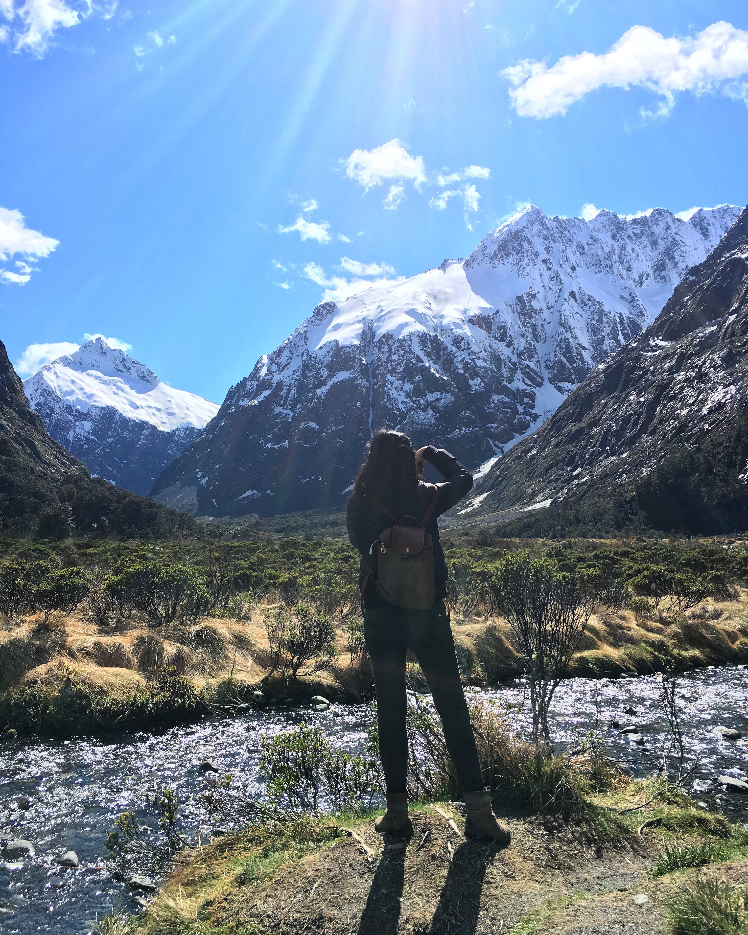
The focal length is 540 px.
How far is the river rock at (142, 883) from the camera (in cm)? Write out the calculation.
Opposite edges: (125, 881), (156, 885)
True span ≈ 24.8 cm
Apparent span = √((156 − 125)² + (885 − 881)²) = 31 px
Distance = focal length × true span / apparent span = 540 × 24.8 / 31 = 432.0 cm
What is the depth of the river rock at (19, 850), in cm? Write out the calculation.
Opposite edges: (1, 852), (33, 846)
True span ≈ 30.0 cm
Apparent span = √((33 − 1)² + (852 − 846)²) = 33 px
Distance = focal length × true span / apparent span = 540 × 30.0 / 33 = 490.9 cm
